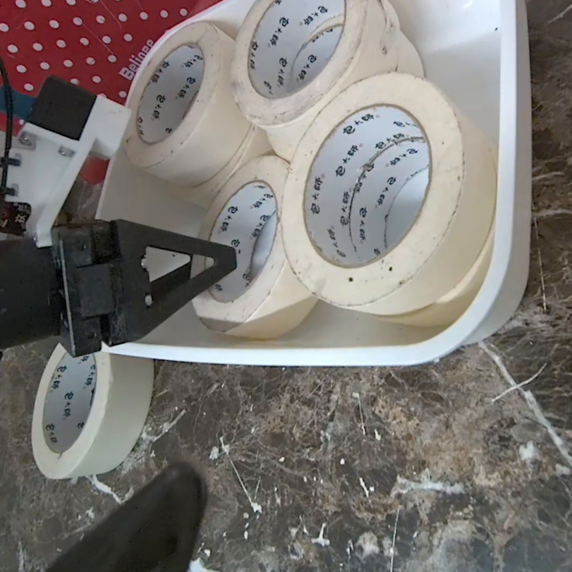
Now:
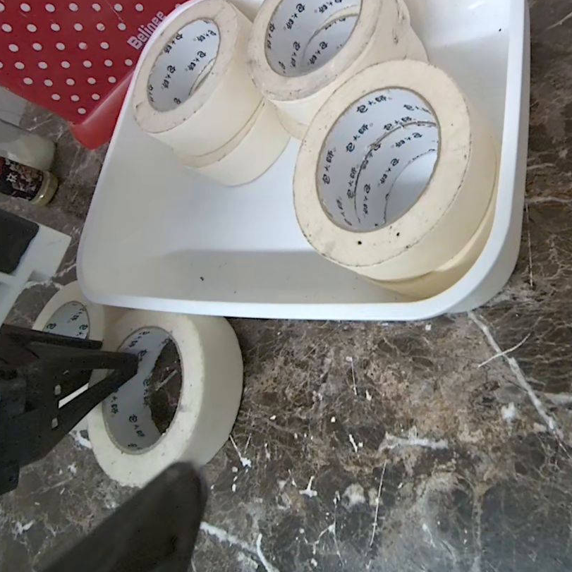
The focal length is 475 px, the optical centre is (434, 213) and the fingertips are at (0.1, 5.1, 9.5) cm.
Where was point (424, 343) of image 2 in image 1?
[433, 377]
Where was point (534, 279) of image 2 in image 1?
[548, 302]
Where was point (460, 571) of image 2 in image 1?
out of view
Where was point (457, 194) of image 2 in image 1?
[452, 221]
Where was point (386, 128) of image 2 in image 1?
[378, 146]
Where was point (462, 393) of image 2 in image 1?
[476, 432]
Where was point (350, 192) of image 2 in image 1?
[344, 219]
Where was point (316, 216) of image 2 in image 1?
[305, 251]
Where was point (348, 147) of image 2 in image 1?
[338, 171]
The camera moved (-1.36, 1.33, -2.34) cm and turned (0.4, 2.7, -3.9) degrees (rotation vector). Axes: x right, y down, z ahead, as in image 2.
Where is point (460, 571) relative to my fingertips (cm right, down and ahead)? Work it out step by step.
Same point in image 1: out of view, so can't triangulate
Depth ≈ 25.0 cm
Right of the camera ≈ 1.4 cm
Down from the camera ≈ 17.7 cm
Offset = (right, down, depth) - fingertips = (1.4, 17.7, 25.0) - (0.1, 5.1, 9.5) = (1.3, 12.6, 15.5) cm
Between the fingers? no
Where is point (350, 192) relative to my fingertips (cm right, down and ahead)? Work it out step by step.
Same point in image 1: (344, 219)
Lens distortion: small
Corrected for the turn = (344, 219) rotated by (-0.4, -2.7, 3.9) degrees = (320, 215)
Parallax in x = 320 - 350 = -30 px
Pixels from centre = 320 - 434 = -114 px
Depth = (focal length * move right - pixels from centre * move ahead) / parallax = (475 * (-1.36) - (-114) * (-2.34)) / (-30) = (-646 - 266.76) / (-30) = -912.76 / (-30) = 30.4 cm
Right of the camera ≈ -5.3 cm
Down from the camera ≈ -1.2 cm
Offset = (right, down, depth) - fingertips = (-5.3, -1.2, 30.4) - (0.1, 5.1, 9.5) = (-5.4, -6.3, 20.9) cm
Between the fingers? no
